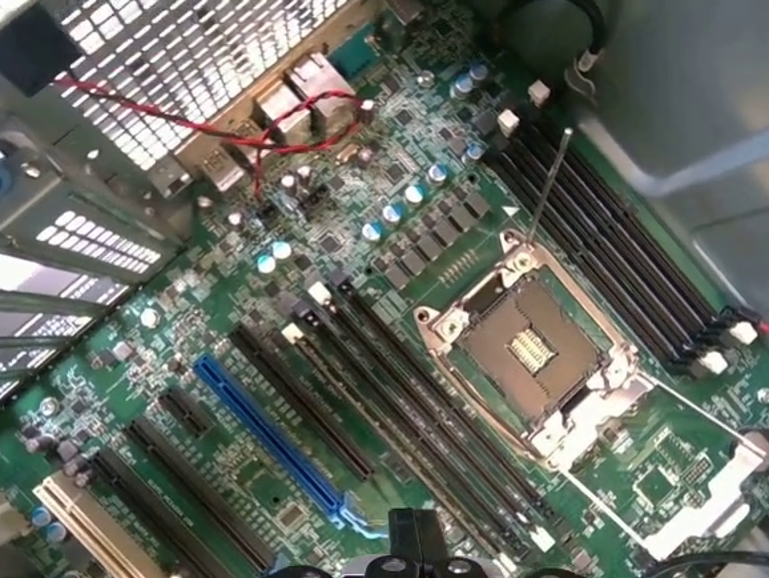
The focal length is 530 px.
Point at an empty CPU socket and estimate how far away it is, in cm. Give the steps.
Position in the image: (531, 349)
Opposite edges: (471, 285), (590, 418)
Apparent size = sqrt((590 - 471)**2 + (418 - 285)**2) = 178 px
Real size ~ 8.4 cm
Depth = focal length * real size / apparent size = 530 * 8.4 / 178 = 25.0 cm
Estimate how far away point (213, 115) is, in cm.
20.5
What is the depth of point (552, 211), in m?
0.252
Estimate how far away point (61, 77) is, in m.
0.129
